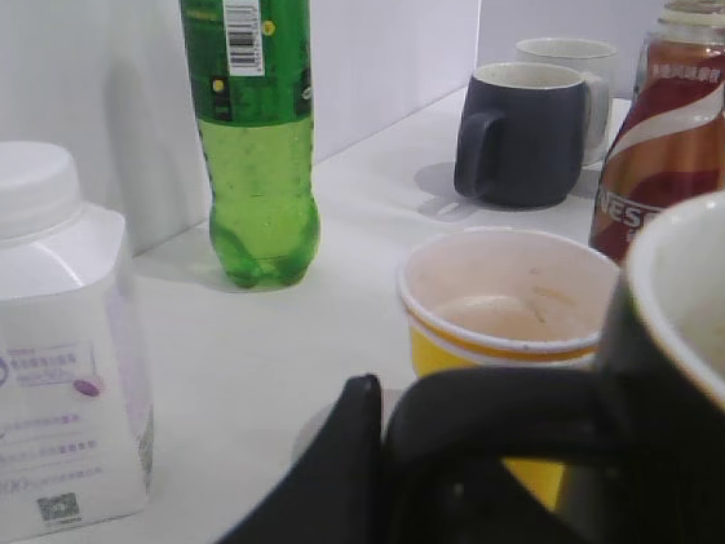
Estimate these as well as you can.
**Question:** Could you check which is nearer to the camera, the point at [337, 138] or the point at [243, 182]? Reply in plain English.
**Answer:** In the comparison between the point at [337, 138] and the point at [243, 182], the closer to the camera is the point at [243, 182].

**Question:** Which has the lower depth value, the point at [273, 477] or the point at [197, 12]? Reply in plain English.
**Answer:** Between the point at [273, 477] and the point at [197, 12], the one closer to the camera is the point at [273, 477].

**Question:** Depth reading at the point at [325, 516], in centimeters? Reply in plain English.
**Answer:** Seen from the camera, the point at [325, 516] lies at a depth of 7.2 cm.

